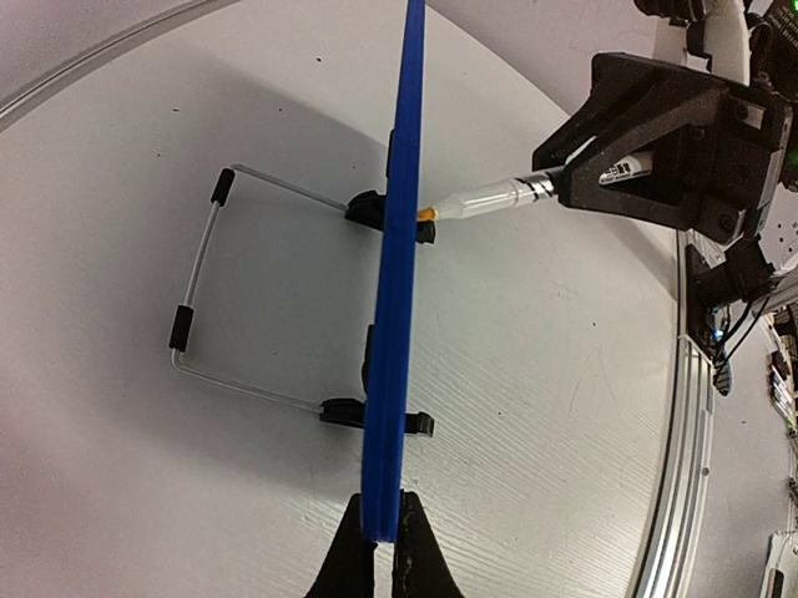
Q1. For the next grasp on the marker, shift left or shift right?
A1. Right.

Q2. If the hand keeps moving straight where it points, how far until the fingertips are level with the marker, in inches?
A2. 2.6 inches.

